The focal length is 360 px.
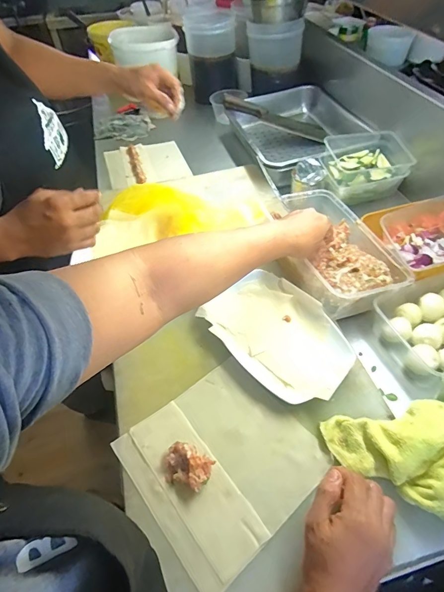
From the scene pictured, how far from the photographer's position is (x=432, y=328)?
54.6 centimetres

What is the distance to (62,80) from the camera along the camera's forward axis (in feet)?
2.375

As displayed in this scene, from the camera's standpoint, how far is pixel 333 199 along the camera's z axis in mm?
688

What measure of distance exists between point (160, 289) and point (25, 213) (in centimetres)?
29.3

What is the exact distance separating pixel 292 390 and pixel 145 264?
0.284 m

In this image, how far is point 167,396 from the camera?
0.527 metres

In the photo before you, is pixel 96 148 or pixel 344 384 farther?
pixel 96 148

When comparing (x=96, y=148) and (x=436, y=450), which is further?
(x=96, y=148)

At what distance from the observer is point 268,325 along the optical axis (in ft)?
1.863

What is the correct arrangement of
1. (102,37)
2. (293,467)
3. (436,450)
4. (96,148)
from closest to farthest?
1. (436,450)
2. (293,467)
3. (96,148)
4. (102,37)

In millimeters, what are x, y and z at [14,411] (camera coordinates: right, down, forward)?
(-123, 69, 212)

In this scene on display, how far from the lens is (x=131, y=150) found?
3.241 ft

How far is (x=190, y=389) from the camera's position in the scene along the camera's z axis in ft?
1.710

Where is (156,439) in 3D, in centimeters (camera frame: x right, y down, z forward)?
(-8.7, 19.1, 47.6)

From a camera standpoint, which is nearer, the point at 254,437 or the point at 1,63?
the point at 254,437

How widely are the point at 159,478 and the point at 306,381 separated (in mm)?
228

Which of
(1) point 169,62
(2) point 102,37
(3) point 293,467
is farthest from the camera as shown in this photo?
(2) point 102,37

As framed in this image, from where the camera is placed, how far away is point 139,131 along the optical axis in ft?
3.623

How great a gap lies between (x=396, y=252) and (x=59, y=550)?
2.050 ft

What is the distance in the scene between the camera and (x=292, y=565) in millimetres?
379

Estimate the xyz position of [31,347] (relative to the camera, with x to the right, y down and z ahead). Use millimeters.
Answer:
(-114, 31, 214)

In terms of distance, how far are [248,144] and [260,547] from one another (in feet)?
3.449

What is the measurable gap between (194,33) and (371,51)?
72.4cm
